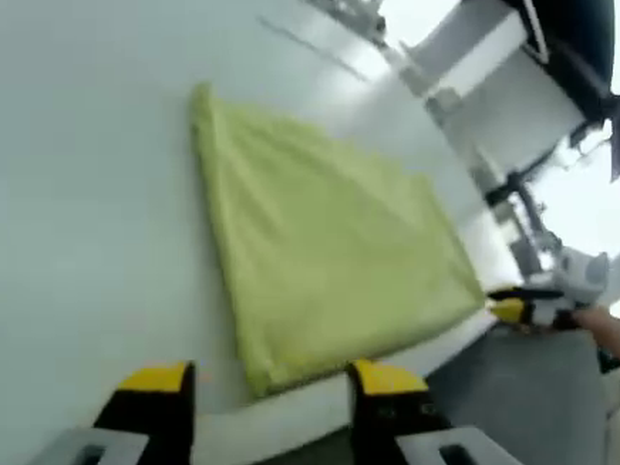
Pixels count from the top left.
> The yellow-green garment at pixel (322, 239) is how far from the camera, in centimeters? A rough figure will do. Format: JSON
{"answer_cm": 22}
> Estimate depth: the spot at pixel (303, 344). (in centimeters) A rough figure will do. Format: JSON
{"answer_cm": 16}
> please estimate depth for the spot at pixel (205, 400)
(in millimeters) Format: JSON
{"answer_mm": 117}
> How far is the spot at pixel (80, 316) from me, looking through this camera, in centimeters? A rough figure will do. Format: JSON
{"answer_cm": 10}
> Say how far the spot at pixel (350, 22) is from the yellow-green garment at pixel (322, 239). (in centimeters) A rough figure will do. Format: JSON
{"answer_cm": 257}
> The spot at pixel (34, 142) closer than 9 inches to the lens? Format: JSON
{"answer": true}
